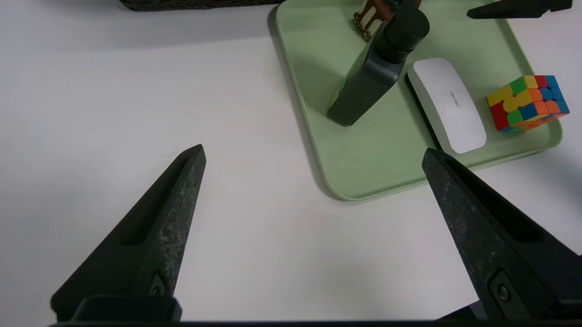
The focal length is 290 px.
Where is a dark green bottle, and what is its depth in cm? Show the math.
Pixel: (370, 78)
Edge pixels: (361, 53), (398, 77)
Apparent size = √((398 − 361)² + (77 − 53)²) = 44 px
Actual size ≈ 4.0 cm
Depth = focal length × actual size / apparent size = 290 × 4.0 / 44 = 26.4 cm
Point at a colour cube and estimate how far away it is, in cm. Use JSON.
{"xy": [526, 103], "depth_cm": 36.3}
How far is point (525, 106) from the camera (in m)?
0.364
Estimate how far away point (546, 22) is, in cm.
50.6
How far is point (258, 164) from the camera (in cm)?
31.3
